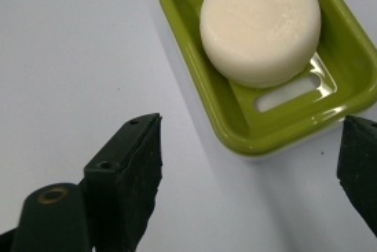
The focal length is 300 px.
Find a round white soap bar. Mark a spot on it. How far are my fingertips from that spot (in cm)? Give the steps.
Where the fingertips would meet: pixel (244, 129), depth ≈ 11.2 cm
Round white soap bar: pixel (260, 24), depth ≈ 15.1 cm
Forward = object depth - fingertip depth = 15.1 - 11.2 = 3.9 cm
Right of the fingertips ≈ 1.1 cm
Down from the fingertips ≈ -5.0 cm
Distance = √(forward² + right² + down²) = √(3.9² + 1.1² + (-5.0)²) = 6.4 cm
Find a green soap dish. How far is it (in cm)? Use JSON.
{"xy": [356, 63], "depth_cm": 15.9}
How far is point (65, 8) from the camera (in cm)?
23.1
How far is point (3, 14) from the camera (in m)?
0.238
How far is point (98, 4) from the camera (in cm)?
22.8
